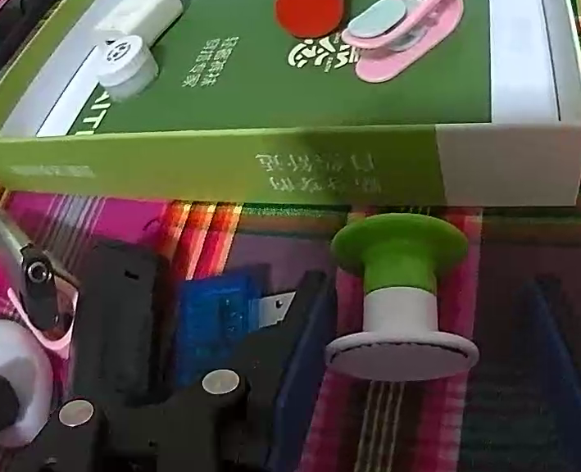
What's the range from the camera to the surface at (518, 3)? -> It's 17.1 centimeters away.
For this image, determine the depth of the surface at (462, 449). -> Estimated at 10.7 centimeters.
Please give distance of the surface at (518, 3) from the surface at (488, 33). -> Looks like 2.3 centimeters.
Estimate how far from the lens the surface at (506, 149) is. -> Approximately 11.0 centimeters.
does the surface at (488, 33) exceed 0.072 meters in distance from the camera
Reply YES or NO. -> YES
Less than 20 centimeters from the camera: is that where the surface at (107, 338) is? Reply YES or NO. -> YES
